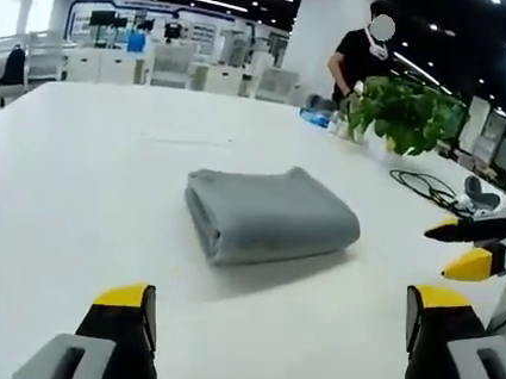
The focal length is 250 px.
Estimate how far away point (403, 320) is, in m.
0.227
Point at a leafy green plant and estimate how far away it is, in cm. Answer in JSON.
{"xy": [410, 113], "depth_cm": 70.4}
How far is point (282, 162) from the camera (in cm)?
54.1
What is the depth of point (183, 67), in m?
2.389
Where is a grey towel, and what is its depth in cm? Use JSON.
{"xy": [253, 218], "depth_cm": 23.9}
